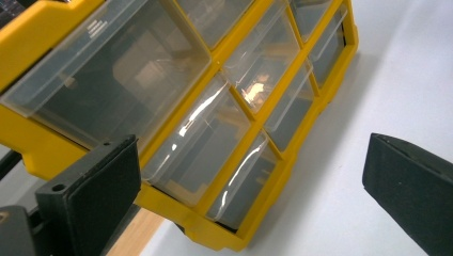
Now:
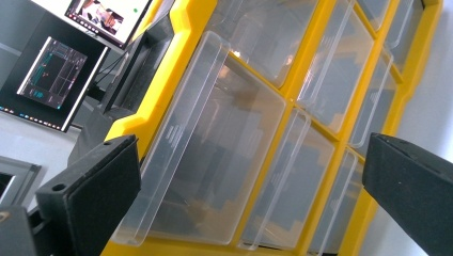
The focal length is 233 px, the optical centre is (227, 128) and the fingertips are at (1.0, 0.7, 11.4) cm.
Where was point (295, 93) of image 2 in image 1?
[223, 59]
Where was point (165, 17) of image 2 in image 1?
out of view
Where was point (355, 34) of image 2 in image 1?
[288, 42]
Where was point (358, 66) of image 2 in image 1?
[285, 66]
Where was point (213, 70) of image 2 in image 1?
out of view
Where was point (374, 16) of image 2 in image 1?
[304, 33]
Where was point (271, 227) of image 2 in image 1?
[176, 187]
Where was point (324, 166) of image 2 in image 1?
[237, 141]
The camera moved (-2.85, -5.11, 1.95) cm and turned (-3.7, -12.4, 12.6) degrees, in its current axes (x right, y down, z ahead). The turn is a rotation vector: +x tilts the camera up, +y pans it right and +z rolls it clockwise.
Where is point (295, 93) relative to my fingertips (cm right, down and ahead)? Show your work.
Same point in image 1: (223, 59)
Lens distortion: small
With the camera's turn undone = (223, 59) rotated by (3.7, 12.4, -12.6) degrees = (257, 38)
Shift in y = 38 - 93 = -55 px
Pixels from centre = 38 - 128 = -90 px
Depth = (focal length * move down - pixels from centre * move ahead) / shift = (233 * (-5.11) - (-90) * 1.95) / (-55) = (-1190.63 - (-175.5)) / (-55) = -1015.13 / (-55) = 18.5 cm
Right of the camera = (x - centre x) * depth / focal length = (295 - 227) * 18.5 / 233 = 5.4 cm
Down from the camera = (y - centre y) * depth / focal length = (93 - 128) * 18.5 / 233 = -2.8 cm
Offset = (right, down, depth) - fingertips = (5.4, -2.8, 18.5) - (1.0, 0.7, 11.4) = (4.4, -3.5, 7.1) cm
Would closing now pinch that exact spot? no
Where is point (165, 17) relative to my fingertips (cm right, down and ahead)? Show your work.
Same point in image 1: out of view, so can't triangulate
Estimated depth ~ 13.6 cm
Right of the camera = (x - centre x) * depth / focal length = (165 - 227) * 13.6 / 233 = -3.6 cm
Down from the camera = (y - centre y) * depth / focal length = (17 - 128) * 13.6 / 233 = -6.5 cm
Offset = (right, down, depth) - fingertips = (-3.6, -6.5, 13.6) - (1.0, 0.7, 11.4) = (-4.6, -7.2, 2.2) cm
Would closing now pinch that exact spot? no
